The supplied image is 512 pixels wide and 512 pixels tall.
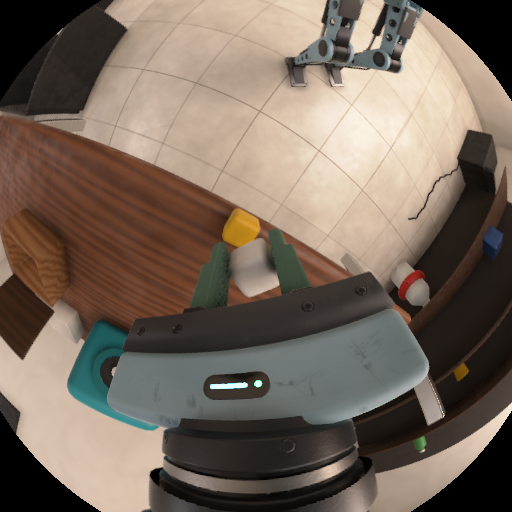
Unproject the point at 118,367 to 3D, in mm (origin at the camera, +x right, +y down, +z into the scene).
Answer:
(-55, 45, 48)

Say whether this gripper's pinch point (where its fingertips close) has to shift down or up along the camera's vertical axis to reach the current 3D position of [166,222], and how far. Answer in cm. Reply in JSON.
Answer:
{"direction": "up", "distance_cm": 3.4}

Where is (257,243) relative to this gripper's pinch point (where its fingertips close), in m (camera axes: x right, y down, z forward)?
(0.007, -0.001, -0.015)

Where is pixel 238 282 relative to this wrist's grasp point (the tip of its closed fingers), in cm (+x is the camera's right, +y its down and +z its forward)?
(-0.7, 2.8, -2.1)

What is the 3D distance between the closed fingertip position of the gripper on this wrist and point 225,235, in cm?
4.3

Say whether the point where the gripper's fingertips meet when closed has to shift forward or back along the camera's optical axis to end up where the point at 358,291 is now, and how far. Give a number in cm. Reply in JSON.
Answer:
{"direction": "back", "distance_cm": 9.6}

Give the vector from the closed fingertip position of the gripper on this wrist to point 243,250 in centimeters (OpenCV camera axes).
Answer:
(-0.4, 0.4, -1.3)

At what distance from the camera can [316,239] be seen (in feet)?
3.675

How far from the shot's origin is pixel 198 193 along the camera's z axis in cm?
19.5

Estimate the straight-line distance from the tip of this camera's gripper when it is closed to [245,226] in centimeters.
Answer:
3.5

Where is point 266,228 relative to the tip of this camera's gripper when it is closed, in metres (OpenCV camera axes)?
(0.019, -0.026, 0.073)

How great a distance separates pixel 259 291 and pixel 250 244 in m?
0.037

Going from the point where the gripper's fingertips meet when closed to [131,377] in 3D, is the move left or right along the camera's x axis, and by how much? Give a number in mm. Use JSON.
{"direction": "left", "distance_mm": 39}

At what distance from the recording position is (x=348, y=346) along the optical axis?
4.1 centimetres

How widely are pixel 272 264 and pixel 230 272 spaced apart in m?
0.031

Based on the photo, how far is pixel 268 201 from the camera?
3.198 ft

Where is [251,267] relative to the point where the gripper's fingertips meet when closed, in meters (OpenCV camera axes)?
(0.003, 0.017, -0.028)

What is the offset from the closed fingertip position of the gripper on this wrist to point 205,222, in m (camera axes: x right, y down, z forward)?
(-0.055, -0.032, 0.057)

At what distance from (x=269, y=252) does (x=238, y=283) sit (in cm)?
3.3

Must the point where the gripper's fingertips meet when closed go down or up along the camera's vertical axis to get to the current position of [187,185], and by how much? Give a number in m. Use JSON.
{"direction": "up", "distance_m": 0.075}
